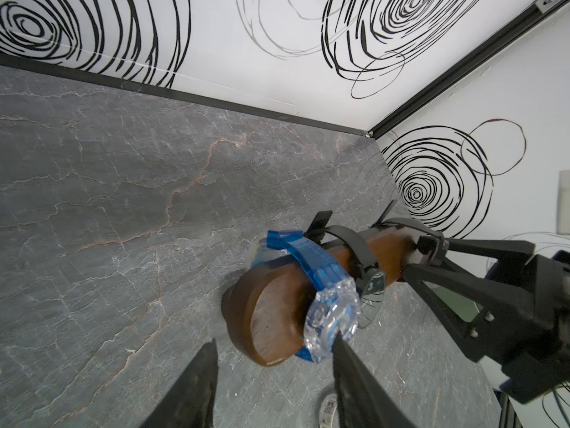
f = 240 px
Q1. Is the blue watch at (332, 322) sitting left or right of the fingertips?
A1. right

Q2. Please estimate how far the blue watch at (332, 322) lies ahead of the gripper tips along its pointing axis.
A2. 0.022 m

